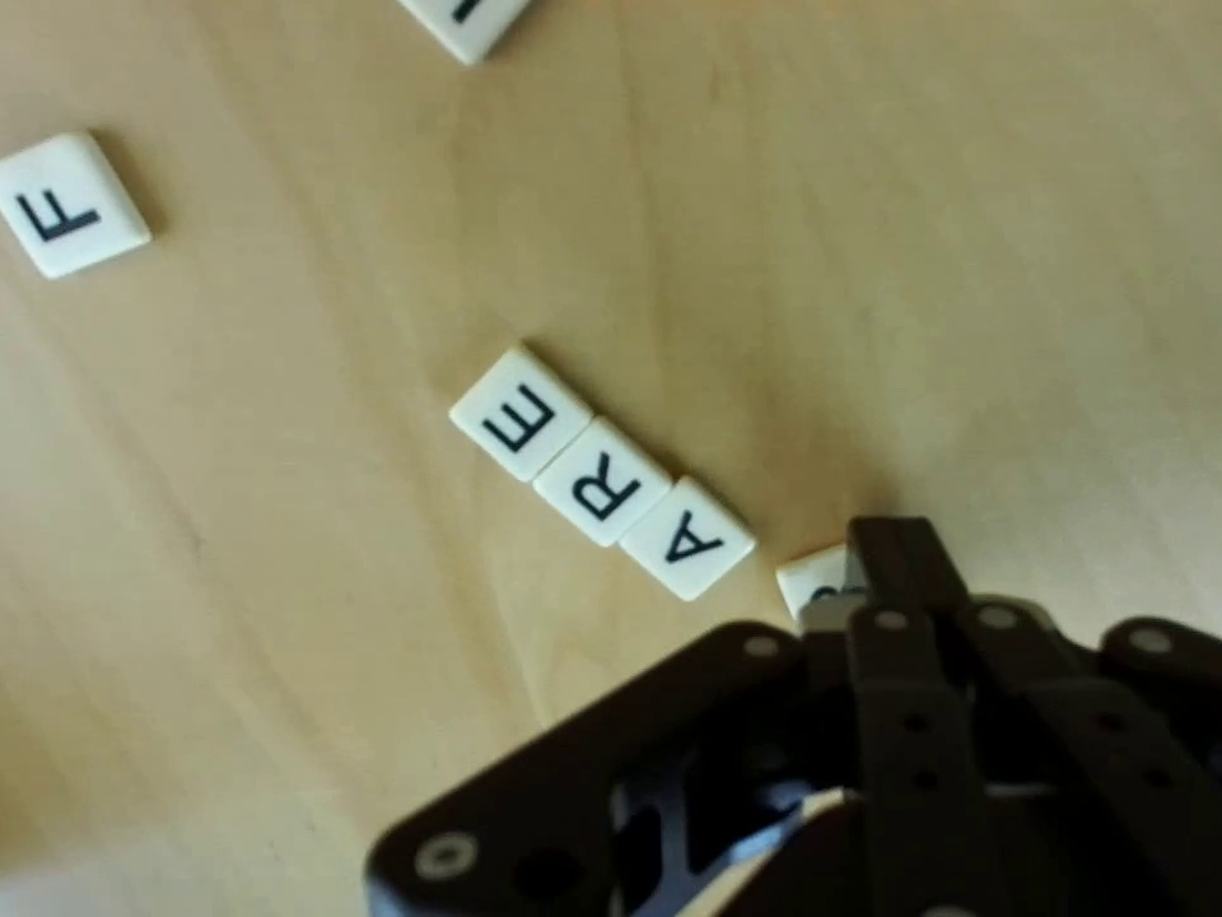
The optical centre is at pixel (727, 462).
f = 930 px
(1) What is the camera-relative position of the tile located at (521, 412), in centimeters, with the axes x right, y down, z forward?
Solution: (-3.5, -0.9, 16.0)
